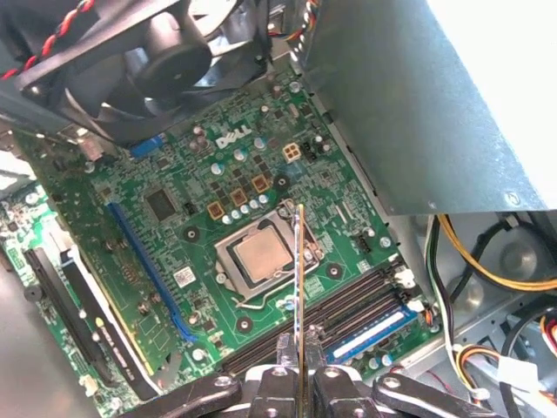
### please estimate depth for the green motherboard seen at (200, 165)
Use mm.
250 mm

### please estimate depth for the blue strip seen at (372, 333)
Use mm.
230 mm

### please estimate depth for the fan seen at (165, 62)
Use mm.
139 mm

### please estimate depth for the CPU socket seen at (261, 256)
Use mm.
245 mm

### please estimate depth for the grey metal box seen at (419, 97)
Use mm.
147 mm

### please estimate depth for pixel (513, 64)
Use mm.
114 mm

